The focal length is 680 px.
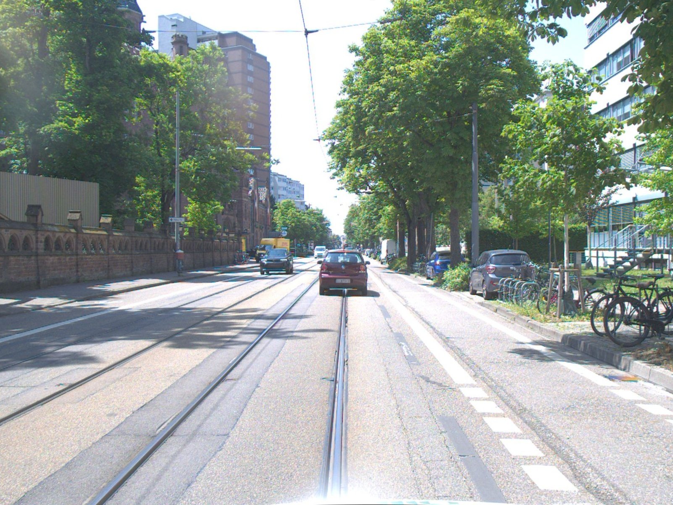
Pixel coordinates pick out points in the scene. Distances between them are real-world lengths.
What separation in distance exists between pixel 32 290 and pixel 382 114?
15283 millimetres

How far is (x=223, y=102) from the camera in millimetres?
51479

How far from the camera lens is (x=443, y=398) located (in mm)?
7055

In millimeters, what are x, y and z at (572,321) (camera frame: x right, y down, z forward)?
(4809, 1337, 13629)

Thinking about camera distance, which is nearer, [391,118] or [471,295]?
[471,295]

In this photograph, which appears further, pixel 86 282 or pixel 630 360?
pixel 86 282

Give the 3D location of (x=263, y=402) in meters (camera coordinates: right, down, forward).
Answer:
(-0.73, 1.44, 6.88)

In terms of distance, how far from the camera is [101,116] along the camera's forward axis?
35977 mm

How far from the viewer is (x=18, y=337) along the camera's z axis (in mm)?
12957

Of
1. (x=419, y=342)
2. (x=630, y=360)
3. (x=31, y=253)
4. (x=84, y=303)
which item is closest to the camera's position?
(x=630, y=360)

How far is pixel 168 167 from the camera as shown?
1949 inches

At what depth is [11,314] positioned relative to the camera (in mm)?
17721

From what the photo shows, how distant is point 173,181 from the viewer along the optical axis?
49874 mm

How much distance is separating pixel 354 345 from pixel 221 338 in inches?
97.9

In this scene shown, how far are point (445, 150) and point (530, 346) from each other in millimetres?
17199

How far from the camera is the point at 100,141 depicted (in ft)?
119

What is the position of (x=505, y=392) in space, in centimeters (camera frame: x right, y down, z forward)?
(186, 147, 743)

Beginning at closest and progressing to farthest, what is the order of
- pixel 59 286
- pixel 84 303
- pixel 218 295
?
pixel 84 303 < pixel 218 295 < pixel 59 286

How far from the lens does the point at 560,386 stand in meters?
7.72

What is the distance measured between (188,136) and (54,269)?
101 ft

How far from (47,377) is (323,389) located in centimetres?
365

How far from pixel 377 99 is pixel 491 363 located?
862 inches

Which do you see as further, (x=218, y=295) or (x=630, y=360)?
(x=218, y=295)
